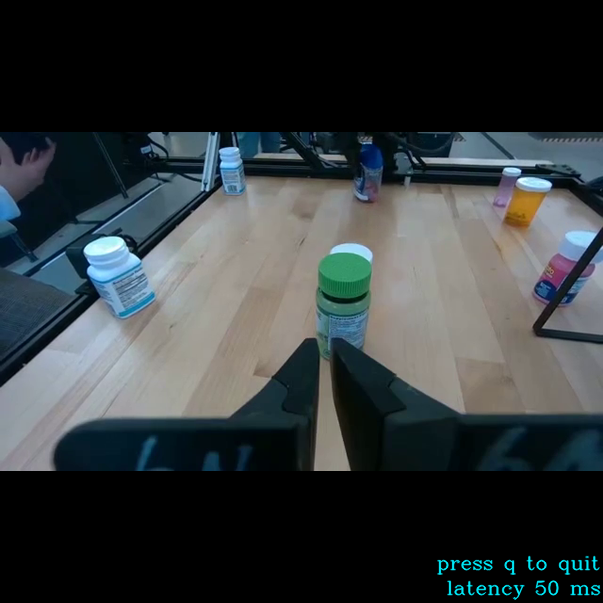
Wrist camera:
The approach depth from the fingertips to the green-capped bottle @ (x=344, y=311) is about 5.3 in.
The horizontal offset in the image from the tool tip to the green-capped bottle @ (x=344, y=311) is 1.0 in right.
